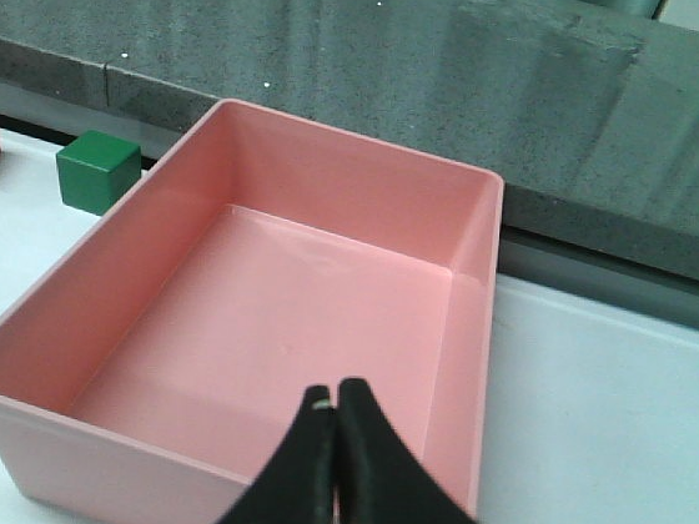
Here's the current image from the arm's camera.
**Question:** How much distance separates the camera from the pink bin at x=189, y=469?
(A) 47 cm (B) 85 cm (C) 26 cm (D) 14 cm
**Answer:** (C) 26 cm

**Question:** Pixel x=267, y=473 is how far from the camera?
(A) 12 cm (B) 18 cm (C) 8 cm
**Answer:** (C) 8 cm

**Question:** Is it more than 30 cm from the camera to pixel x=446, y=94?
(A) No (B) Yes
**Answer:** (B) Yes

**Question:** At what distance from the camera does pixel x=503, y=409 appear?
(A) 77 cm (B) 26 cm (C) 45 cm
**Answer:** (C) 45 cm

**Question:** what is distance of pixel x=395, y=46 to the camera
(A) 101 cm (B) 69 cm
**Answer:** (B) 69 cm

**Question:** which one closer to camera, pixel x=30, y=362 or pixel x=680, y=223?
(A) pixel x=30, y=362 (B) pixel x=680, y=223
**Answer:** (A) pixel x=30, y=362

